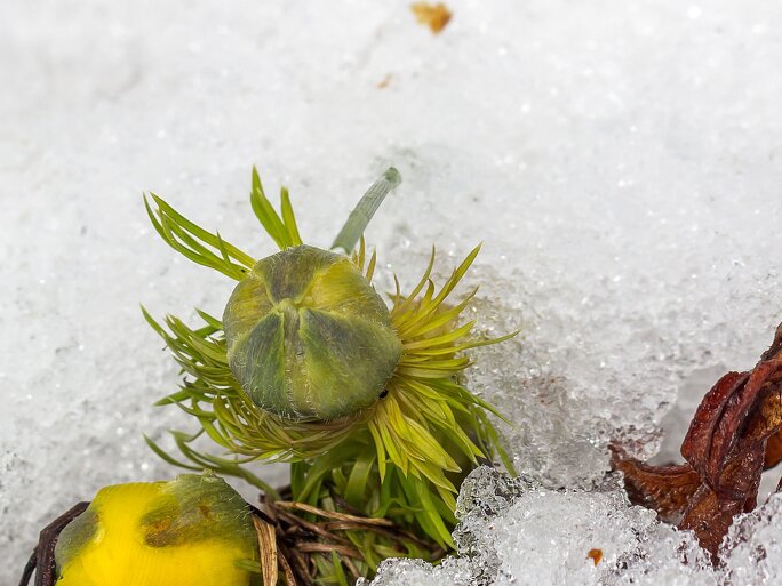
Query: I want to know how far the yellow flower is from the camera. (in mm) A rough figure will do. Answer in JSON.
Result: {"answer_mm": 187}
Query: Which of the two, the brown stem at 47,583 or the spot at pixel 454,65, is further from the camera? Answer in JSON.
Result: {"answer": "spot at pixel 454,65"}
Query: The green flower bud — depth? (in mm) A rough figure will do. Answer in JSON.
Result: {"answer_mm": 168}
Query: depth of the spot at pixel 485,102
(in mm) A rough figure will do. Answer in JSON.
Result: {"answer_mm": 223}
Query: How long would a straight line from the green flower bud at 310,336 to the spot at pixel 454,65 be? (in mm) A rough figure will do. Answer in JSON.
Result: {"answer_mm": 76}
Query: For this image, determine the depth of the spot at pixel 137,211. (in mm) A rough figure will do. Answer in JSON.
Result: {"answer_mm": 224}
